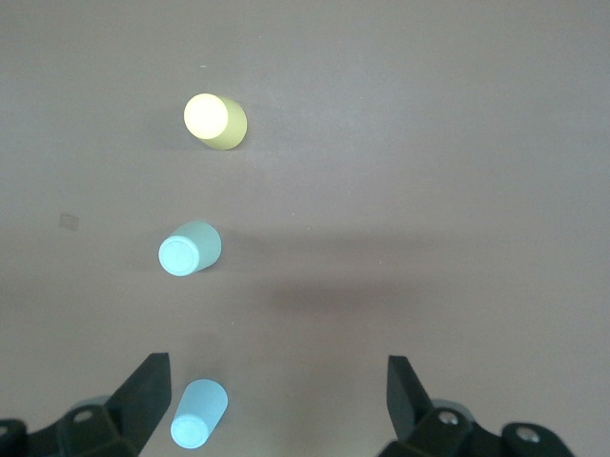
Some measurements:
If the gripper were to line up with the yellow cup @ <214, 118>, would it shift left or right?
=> Left.
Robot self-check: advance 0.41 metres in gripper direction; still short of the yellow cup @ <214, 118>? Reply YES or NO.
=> NO.
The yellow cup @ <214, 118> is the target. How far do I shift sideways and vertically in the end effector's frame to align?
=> Left: 0.104 metres, up: 0.165 metres.
